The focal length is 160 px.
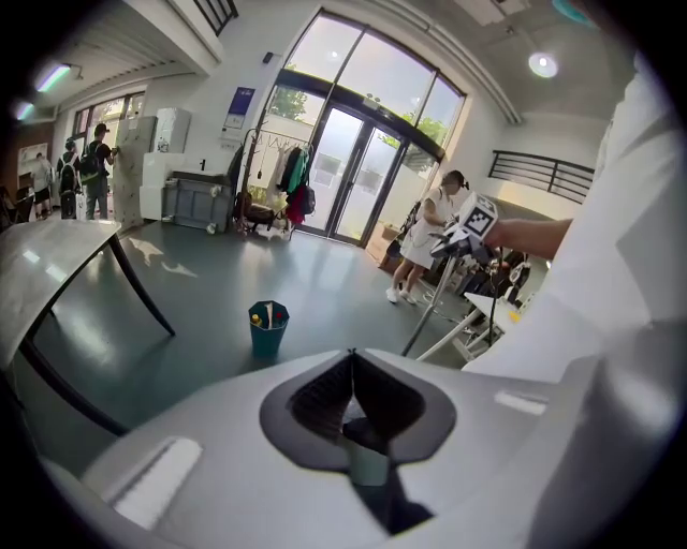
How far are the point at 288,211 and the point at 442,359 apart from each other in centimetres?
286.6

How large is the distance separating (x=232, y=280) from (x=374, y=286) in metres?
1.713

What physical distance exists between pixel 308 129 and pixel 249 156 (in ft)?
3.620

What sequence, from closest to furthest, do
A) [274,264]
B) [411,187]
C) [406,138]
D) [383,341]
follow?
1. [383,341]
2. [274,264]
3. [406,138]
4. [411,187]

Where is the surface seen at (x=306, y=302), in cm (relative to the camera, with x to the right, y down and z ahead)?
(-37.6, 27.8, 146.9)

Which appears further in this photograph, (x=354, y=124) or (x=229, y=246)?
(x=354, y=124)

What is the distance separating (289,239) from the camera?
2.599 m

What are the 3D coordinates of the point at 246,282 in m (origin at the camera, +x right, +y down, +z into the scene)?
(-0.947, 0.089, 1.382)

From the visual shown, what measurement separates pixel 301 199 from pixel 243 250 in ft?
3.873

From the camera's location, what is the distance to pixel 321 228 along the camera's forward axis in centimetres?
320.1

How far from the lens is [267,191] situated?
2142mm

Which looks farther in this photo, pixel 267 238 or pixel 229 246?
pixel 267 238

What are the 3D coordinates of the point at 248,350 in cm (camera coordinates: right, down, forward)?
(-62.1, 48.8, 87.5)

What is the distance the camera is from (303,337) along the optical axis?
1.132 metres

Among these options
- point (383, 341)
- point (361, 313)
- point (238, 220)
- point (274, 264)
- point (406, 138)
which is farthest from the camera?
point (406, 138)

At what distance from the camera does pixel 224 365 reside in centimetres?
72.5

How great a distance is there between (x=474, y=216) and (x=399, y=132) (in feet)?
11.537

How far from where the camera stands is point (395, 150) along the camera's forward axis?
2.740 m

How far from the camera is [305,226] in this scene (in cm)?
308.6

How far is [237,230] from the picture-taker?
221.9cm

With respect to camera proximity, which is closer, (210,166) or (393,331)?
(393,331)

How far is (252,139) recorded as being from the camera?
1.778 meters

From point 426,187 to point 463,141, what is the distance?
148.0 centimetres
